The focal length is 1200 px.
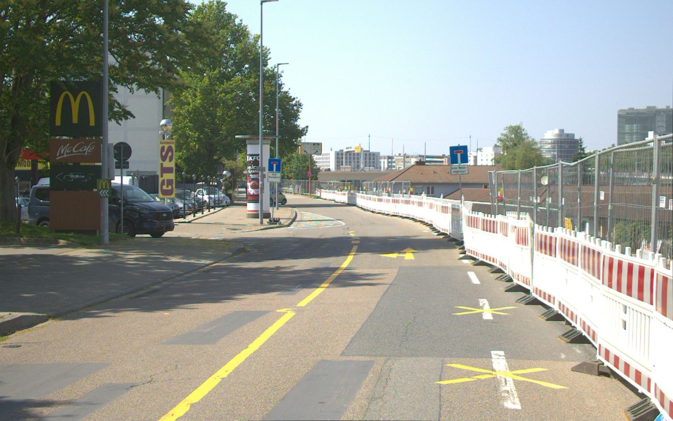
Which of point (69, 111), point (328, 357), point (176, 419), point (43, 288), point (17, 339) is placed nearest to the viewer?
point (176, 419)

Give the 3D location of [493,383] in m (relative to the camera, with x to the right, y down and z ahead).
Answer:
(1.27, 1.41, 9.61)

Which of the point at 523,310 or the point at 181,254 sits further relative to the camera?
the point at 181,254

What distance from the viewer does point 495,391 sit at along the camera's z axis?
9175 millimetres

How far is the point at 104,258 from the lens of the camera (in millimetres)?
26679

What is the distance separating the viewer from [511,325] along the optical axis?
13.8m

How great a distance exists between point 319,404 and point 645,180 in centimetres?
471

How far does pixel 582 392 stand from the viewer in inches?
368

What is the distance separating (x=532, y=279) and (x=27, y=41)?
18.4 metres

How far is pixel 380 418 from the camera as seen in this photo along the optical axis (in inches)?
323

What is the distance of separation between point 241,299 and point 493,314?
4.32 m

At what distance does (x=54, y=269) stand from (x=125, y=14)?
1208cm

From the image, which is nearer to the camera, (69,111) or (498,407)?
(498,407)

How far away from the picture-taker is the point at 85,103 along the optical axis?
110 feet

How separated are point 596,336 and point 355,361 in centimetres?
242

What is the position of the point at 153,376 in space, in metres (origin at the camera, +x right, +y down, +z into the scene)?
(-1.53, 1.43, 10.17)

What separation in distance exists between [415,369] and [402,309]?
5342 mm

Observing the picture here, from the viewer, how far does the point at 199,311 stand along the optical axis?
15.9 m

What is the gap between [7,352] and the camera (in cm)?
1207

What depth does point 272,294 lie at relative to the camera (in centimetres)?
1843

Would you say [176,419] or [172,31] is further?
[172,31]

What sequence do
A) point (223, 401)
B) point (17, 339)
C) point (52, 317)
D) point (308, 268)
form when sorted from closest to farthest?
point (223, 401)
point (17, 339)
point (52, 317)
point (308, 268)

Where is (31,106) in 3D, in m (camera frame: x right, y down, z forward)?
(-8.30, -2.72, 32.91)
